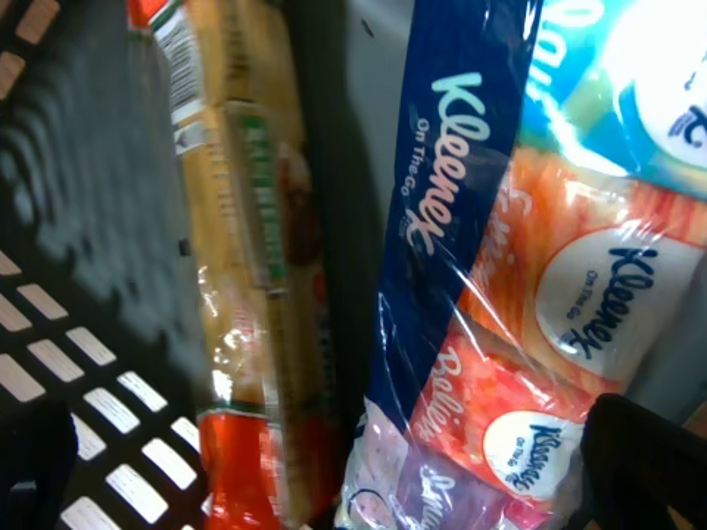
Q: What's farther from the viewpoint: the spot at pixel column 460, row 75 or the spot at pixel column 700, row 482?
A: spot at pixel column 460, row 75
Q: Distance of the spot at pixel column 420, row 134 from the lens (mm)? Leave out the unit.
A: 121
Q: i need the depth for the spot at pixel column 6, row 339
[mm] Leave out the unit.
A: 206
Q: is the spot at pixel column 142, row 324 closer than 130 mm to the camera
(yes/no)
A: No
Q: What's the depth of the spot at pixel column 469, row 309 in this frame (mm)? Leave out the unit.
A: 126
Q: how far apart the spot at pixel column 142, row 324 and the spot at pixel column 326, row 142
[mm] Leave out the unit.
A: 143
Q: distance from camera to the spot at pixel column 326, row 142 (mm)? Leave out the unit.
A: 245
